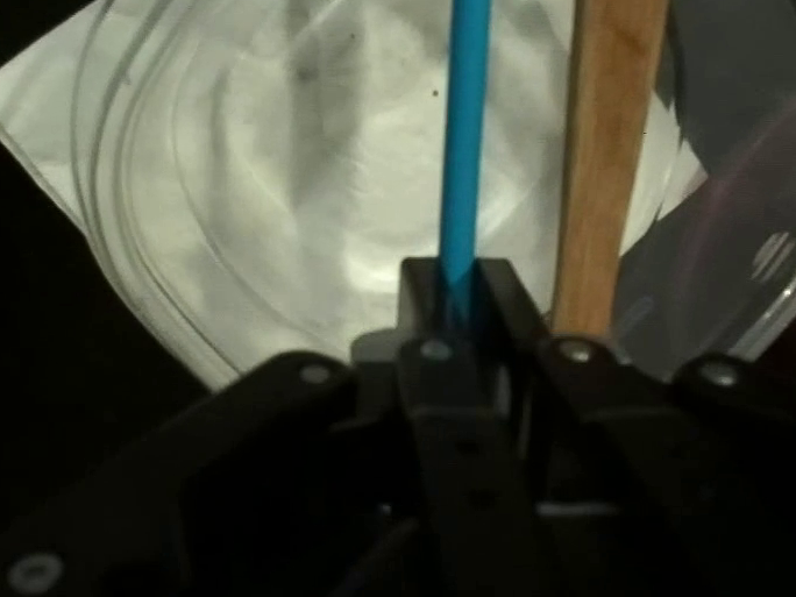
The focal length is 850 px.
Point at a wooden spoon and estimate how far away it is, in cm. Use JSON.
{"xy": [608, 33], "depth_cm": 16.3}
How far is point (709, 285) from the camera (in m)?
0.230
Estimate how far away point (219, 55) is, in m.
0.250
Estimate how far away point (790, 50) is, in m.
0.199
